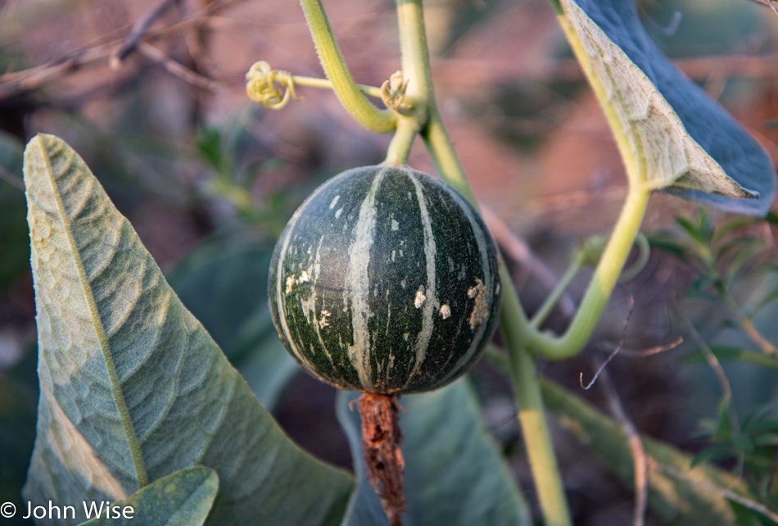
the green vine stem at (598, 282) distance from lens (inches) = 11.4
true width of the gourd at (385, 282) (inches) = 2.7
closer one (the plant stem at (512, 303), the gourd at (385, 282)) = gourd
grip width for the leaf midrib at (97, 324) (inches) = 0.1
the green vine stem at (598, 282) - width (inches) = 0.3
